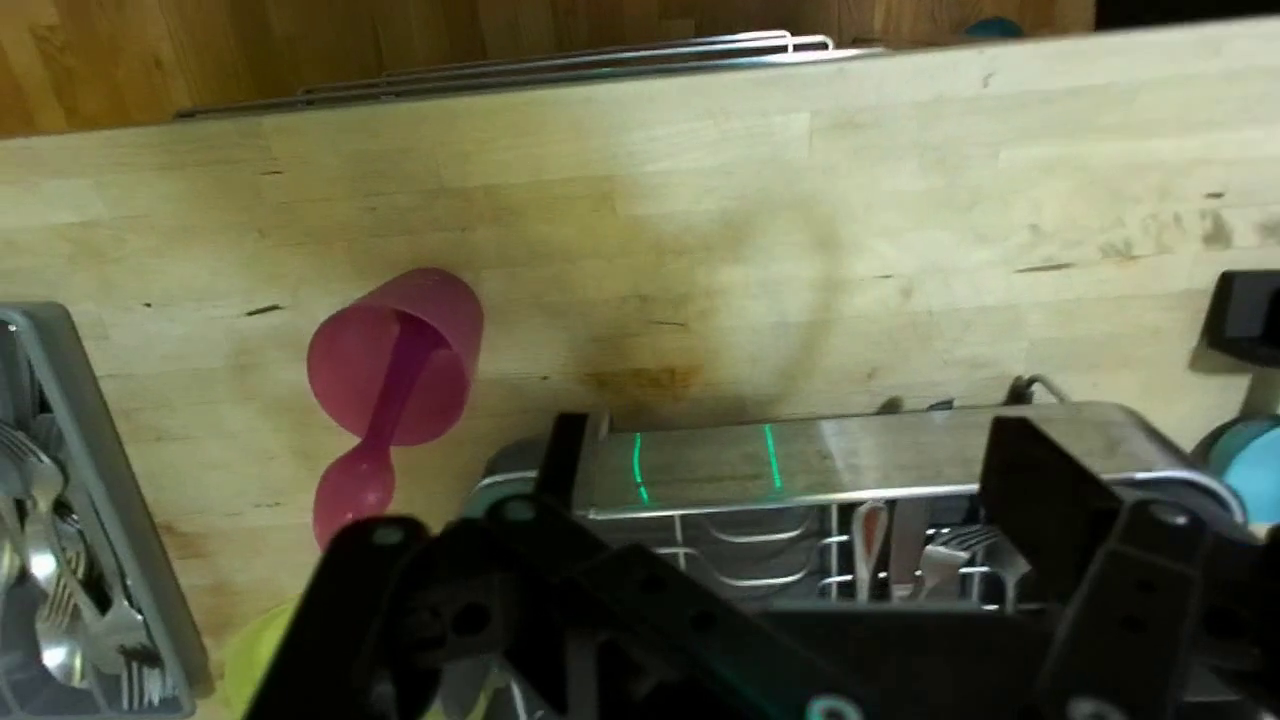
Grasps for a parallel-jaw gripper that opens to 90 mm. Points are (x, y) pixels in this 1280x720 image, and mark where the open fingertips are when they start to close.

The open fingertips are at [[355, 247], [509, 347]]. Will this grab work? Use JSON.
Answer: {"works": false, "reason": "off_balance"}

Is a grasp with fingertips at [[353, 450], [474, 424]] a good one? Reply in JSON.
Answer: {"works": false, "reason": "finger_hits_object"}

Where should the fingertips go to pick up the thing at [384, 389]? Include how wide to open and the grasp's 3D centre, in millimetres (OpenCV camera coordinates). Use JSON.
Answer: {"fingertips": [[323, 309], [476, 406]], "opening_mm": 90, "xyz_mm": [-125, -2, 377]}

